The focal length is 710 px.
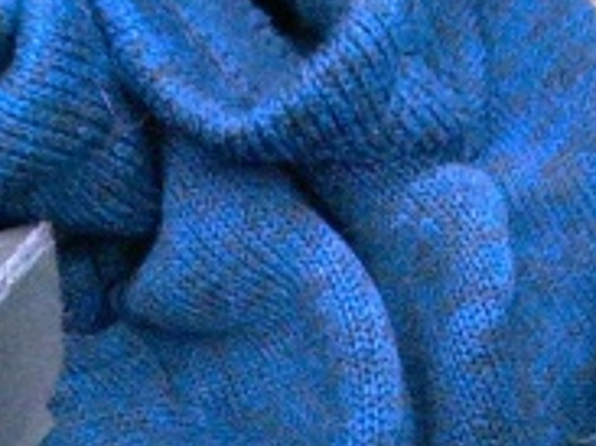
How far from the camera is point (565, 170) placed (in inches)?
3.96

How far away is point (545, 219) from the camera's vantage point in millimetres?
99

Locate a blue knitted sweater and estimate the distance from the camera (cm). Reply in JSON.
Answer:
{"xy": [298, 232], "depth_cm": 10.3}

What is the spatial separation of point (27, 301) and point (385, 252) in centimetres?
5.4

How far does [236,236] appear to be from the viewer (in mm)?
105

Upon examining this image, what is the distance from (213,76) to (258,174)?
16 millimetres

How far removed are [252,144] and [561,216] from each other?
0.145 ft

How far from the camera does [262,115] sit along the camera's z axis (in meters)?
0.095

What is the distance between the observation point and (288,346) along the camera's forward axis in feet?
0.321

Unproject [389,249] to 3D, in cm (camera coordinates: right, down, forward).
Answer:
(1.4, 0.4, 11.1)

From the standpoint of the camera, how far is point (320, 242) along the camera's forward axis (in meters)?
0.102

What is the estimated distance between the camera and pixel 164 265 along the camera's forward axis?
0.350 ft

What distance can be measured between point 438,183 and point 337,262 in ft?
0.065

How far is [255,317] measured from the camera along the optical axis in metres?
0.105

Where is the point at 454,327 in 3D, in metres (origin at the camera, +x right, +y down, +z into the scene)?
(0.023, 0.015, 0.104)
